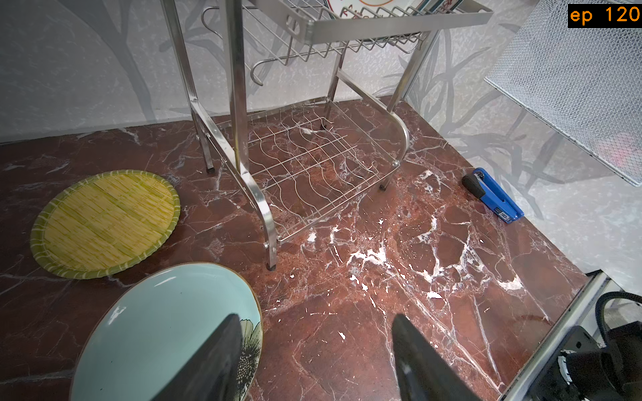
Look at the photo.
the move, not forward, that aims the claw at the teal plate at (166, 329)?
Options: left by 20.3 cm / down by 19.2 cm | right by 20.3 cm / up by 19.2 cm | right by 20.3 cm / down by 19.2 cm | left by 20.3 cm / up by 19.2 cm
left by 20.3 cm / down by 19.2 cm
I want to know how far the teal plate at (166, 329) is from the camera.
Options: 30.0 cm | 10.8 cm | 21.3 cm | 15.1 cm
30.0 cm
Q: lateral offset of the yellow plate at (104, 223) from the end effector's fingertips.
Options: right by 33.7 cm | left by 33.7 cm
left by 33.7 cm
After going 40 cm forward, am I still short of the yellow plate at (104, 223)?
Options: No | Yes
No
